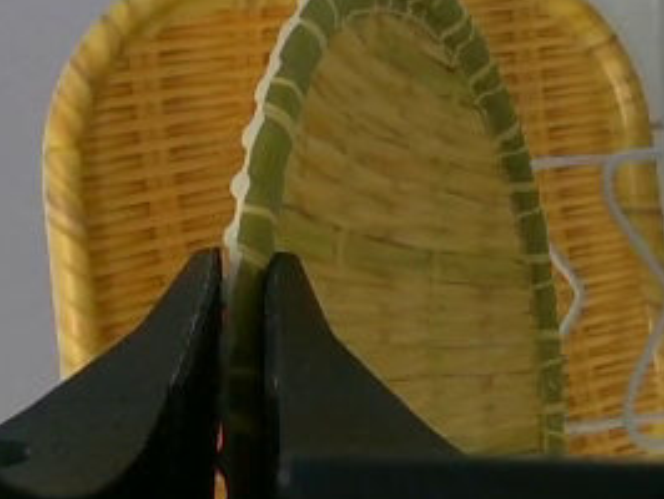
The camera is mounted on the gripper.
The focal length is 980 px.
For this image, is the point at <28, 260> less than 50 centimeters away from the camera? yep
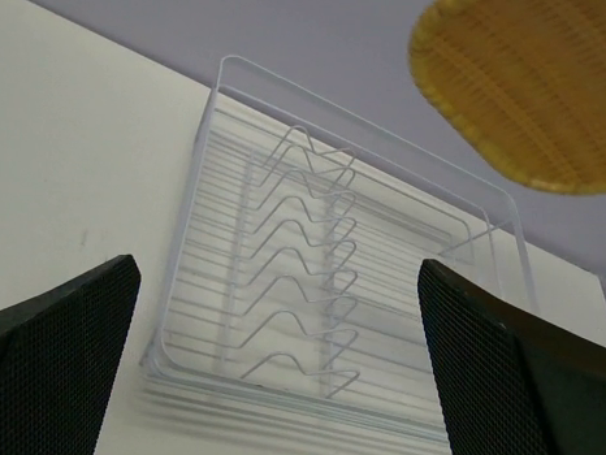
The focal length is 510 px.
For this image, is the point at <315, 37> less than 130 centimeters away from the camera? yep
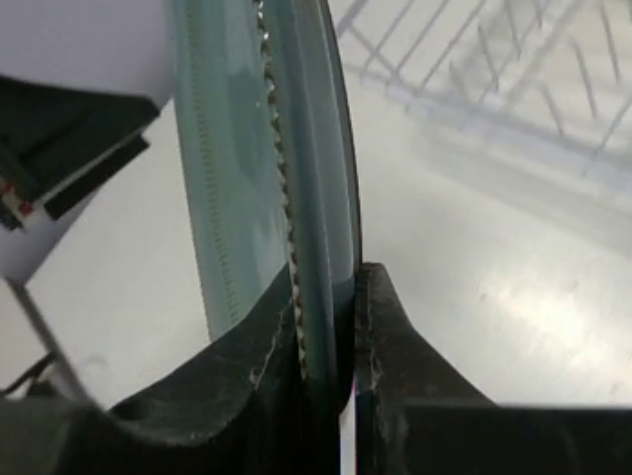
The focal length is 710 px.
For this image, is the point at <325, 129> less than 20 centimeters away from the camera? yep
